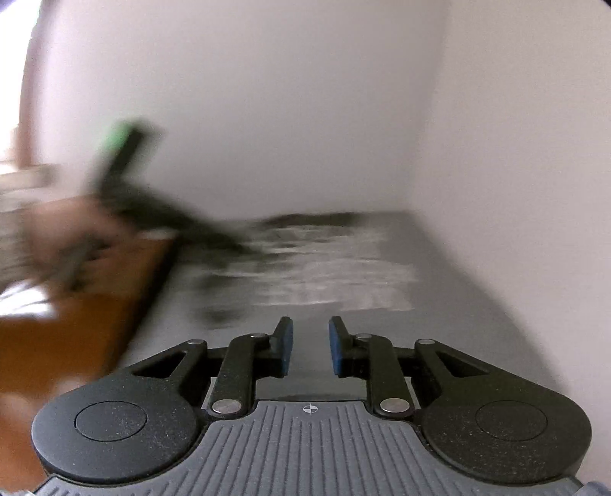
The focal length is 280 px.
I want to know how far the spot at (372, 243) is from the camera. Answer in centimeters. 30.7 centimeters.
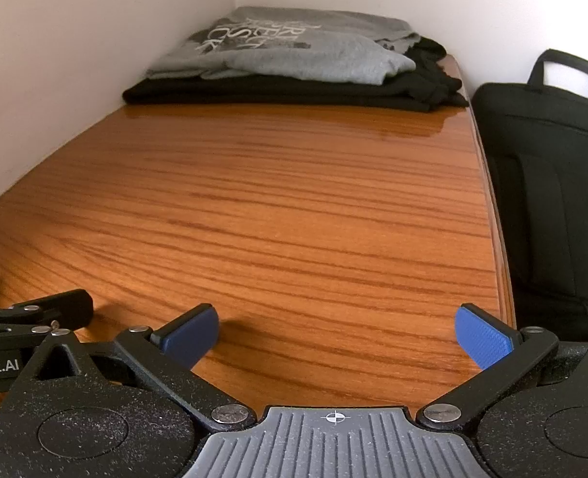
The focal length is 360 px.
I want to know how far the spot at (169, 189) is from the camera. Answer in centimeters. 24.5 centimeters.
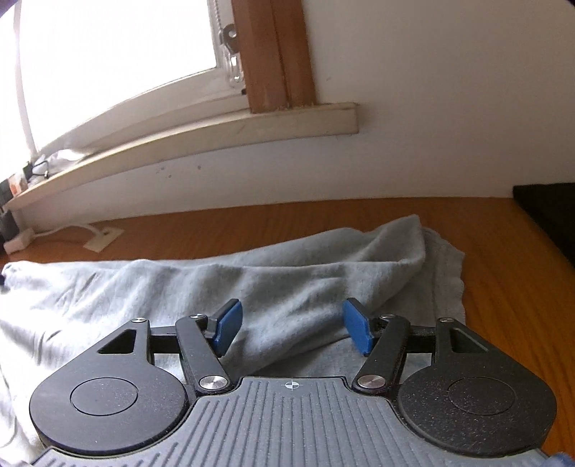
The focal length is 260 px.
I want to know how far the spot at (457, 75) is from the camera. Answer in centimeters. 21.4 centimeters.
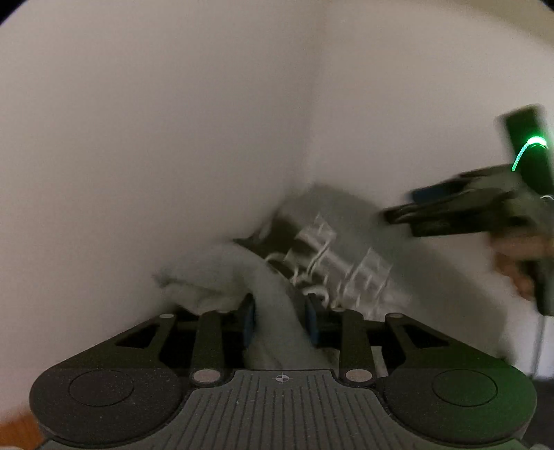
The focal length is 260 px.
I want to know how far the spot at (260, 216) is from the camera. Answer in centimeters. 33.3 centimeters.
